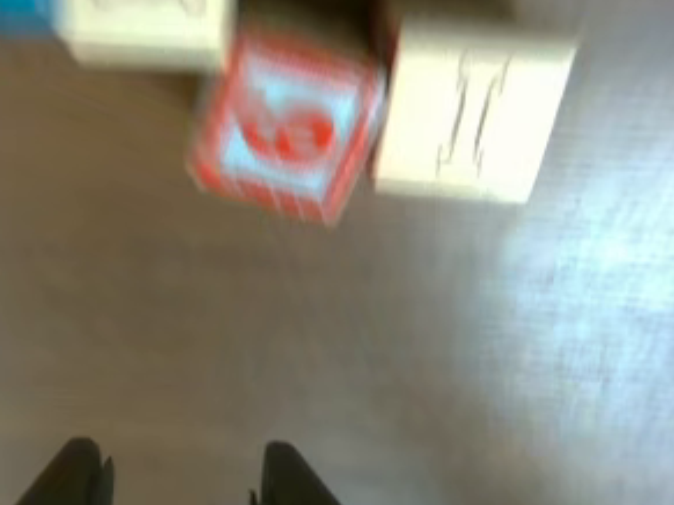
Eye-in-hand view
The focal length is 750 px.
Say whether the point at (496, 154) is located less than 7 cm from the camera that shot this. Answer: no
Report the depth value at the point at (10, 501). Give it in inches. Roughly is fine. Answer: 9
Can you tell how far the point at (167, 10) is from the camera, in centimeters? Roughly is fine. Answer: 14
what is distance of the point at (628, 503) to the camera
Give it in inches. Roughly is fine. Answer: 10
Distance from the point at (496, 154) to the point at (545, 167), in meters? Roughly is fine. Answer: 0.04
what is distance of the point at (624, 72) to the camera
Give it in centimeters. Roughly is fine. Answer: 19
